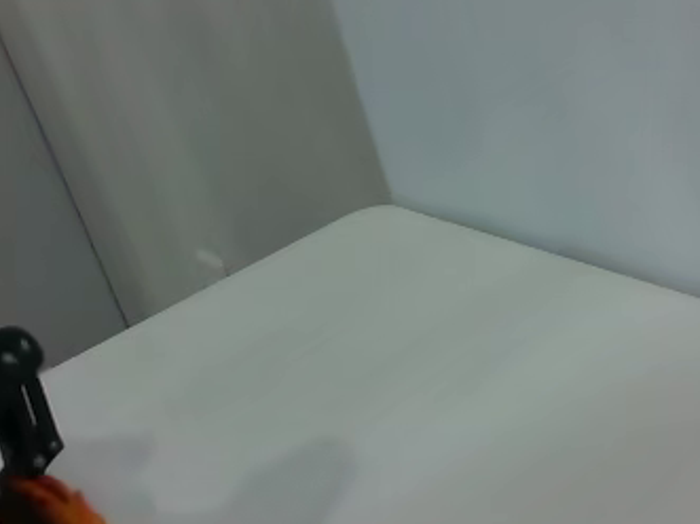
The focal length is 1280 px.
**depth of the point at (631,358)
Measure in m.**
0.639 m

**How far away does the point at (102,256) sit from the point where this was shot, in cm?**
181.9 cm

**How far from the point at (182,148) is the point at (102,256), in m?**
0.442 m

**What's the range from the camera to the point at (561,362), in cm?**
65.3 cm

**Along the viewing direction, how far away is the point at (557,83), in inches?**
26.6 in

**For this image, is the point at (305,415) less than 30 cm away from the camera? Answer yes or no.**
no

